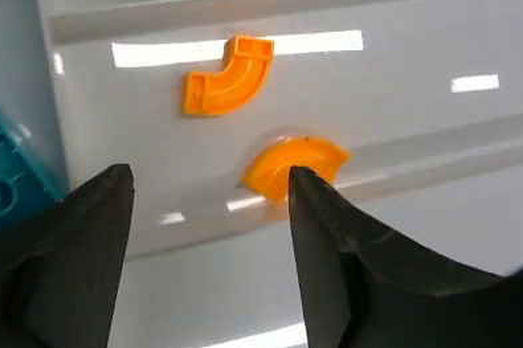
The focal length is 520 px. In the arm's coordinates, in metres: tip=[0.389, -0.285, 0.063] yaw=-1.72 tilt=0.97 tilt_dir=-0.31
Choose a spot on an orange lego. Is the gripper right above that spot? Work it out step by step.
Orange lego: pixel (212, 94)
Where the gripper would land: (192, 171)
Offset right in the picture ≈ 0.007 m
Offset up in the picture ≈ 0.029 m
Picture right, in the arm's axes = (cos(yaw), sin(yaw)) = (cos(-1.72), sin(-1.72)) = (-0.149, -0.989)
Picture up, in the arm's axes = (-sin(yaw), cos(yaw)) = (0.989, -0.149)
Move = offset right × picture right + offset up × picture up = 0.007 × (-0.149, -0.989) + 0.029 × (0.989, -0.149) = (0.028, -0.011) m
Target = tip + move = (0.389, -0.285) + (0.028, -0.011) = (0.417, -0.296) m
Length of the move = √(0.028² + (-0.011)²) = 0.030 m
Lined up (within 0.02 m)? 0.030 ≥ 0.02, so no
